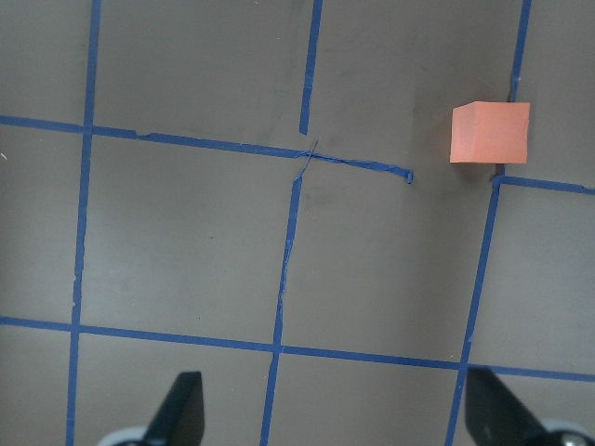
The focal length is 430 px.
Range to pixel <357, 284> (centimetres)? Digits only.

52.2

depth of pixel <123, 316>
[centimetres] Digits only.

51.6

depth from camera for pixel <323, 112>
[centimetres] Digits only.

49.4

